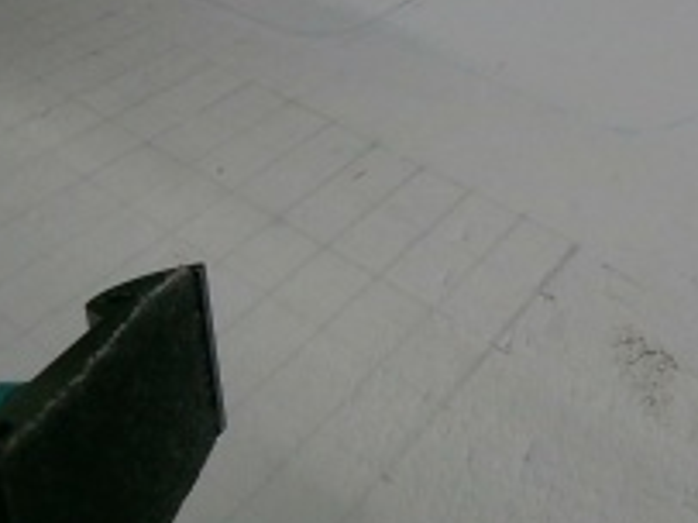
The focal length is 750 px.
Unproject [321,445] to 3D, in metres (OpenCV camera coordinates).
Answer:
(-0.006, 0.043, 0.177)

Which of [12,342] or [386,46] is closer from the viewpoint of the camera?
[12,342]

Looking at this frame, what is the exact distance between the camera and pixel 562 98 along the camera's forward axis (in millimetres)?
275

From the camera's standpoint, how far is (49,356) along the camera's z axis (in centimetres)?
19.9

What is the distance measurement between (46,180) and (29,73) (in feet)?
0.209

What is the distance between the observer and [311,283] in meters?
0.213

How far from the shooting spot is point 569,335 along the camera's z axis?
0.196 metres

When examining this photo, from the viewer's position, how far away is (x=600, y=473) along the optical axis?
0.168m

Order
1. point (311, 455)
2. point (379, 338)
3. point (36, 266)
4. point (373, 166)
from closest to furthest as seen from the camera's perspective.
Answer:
1. point (311, 455)
2. point (379, 338)
3. point (36, 266)
4. point (373, 166)

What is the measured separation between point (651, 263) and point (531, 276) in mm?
38

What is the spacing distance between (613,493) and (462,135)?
0.138 m

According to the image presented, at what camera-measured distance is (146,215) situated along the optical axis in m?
0.234

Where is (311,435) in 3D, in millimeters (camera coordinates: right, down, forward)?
(-8, 41, 179)

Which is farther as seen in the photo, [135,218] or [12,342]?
[135,218]

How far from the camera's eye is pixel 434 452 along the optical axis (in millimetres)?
174

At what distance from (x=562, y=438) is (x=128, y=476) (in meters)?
0.123

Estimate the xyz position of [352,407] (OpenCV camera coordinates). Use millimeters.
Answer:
(2, 36, 184)

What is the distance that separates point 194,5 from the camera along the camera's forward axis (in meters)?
0.325

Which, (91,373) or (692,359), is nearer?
(91,373)

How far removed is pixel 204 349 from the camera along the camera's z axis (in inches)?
3.81

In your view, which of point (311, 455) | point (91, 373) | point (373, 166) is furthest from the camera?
point (373, 166)

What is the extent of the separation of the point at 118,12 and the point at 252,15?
53mm

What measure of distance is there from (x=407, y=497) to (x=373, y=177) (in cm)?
11.2
